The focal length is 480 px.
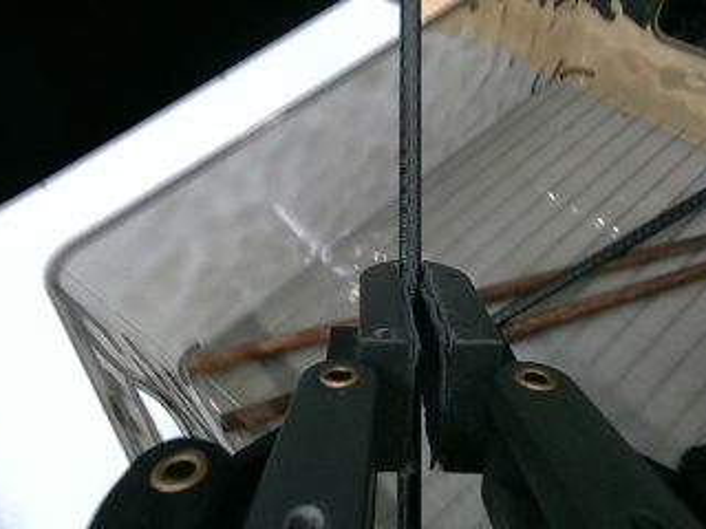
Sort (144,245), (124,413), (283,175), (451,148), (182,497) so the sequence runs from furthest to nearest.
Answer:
(451,148) → (283,175) → (144,245) → (124,413) → (182,497)

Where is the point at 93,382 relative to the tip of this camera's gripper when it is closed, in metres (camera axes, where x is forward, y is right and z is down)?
(0.003, -0.073, 0.022)

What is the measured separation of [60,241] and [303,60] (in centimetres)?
17.7

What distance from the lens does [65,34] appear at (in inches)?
21.13

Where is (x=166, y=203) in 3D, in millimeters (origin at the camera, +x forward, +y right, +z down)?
(152, -59, -19)

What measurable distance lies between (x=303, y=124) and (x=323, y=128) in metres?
0.010

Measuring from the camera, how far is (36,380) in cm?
21.0

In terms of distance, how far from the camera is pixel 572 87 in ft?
0.822

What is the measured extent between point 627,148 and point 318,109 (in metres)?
0.150

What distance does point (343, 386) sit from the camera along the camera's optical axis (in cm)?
6.7

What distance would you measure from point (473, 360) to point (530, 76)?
219 millimetres

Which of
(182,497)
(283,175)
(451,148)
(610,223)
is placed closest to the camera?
(182,497)

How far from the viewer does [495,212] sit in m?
0.214

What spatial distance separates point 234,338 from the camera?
200mm

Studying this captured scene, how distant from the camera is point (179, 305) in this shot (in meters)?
0.181

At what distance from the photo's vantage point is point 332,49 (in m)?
0.306

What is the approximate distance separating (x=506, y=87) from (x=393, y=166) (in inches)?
2.96

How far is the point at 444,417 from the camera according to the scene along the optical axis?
0.074m

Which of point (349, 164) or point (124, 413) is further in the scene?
point (349, 164)

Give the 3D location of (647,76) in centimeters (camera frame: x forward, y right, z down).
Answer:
(23.0, 14.4, -9.2)

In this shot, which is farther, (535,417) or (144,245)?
(144,245)

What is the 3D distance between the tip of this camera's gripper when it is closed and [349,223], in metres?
0.109

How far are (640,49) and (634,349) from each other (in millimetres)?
150

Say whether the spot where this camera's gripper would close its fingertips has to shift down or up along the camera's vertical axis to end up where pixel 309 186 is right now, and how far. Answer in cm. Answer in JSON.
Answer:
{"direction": "up", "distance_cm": 3.7}

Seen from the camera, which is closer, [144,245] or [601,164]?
[144,245]

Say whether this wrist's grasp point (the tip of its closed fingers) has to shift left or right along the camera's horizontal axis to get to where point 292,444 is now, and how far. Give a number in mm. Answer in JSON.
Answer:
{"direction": "left", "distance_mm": 18}

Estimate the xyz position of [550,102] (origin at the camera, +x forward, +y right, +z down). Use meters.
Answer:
(0.247, 0.103, -0.084)
